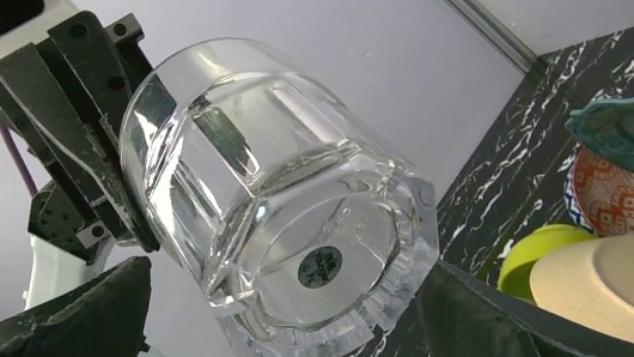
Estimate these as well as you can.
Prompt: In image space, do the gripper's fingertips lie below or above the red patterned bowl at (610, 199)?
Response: Below

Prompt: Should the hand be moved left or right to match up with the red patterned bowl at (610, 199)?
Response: right

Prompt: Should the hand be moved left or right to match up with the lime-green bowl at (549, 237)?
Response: right

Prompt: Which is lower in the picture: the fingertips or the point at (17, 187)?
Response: The fingertips

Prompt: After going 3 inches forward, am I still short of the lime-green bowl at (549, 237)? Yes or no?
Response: Yes

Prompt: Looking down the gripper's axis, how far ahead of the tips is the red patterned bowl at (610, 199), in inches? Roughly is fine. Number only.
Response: 8

